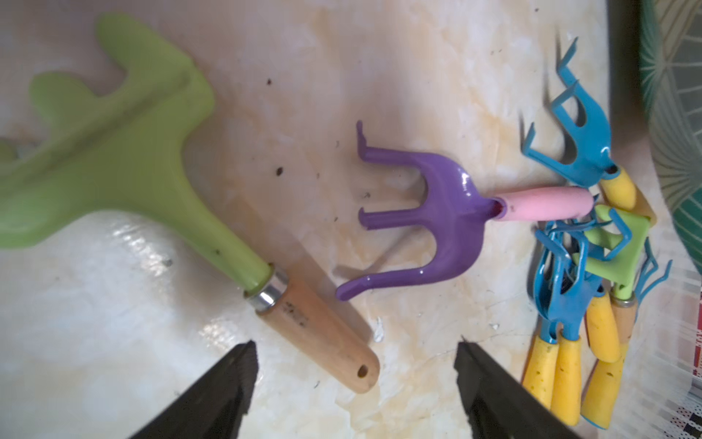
**Question:** If a caption for this image read 'the wooden handle located at <322, 333> is on the left, the pink handle located at <545, 204> is on the right', would the caption contain an error?
(A) yes (B) no
**Answer:** B

**Question:** If an ultrasonic sensor beside the lens pinged both, which echo would return first: the pink handle located at <545, 204> or the wooden handle located at <322, 333>?
(A) the pink handle (B) the wooden handle
**Answer:** B

**Question:** If you nudge a selection box from the pink handle located at <545, 204> to the wooden handle located at <322, 333> on this image using arrow keys, do you press left or right?
(A) right (B) left
**Answer:** B

**Question:** Pulled directly away from the camera, would the wooden handle located at <322, 333> lead the way ahead of the pink handle located at <545, 204>?
(A) yes (B) no
**Answer:** B

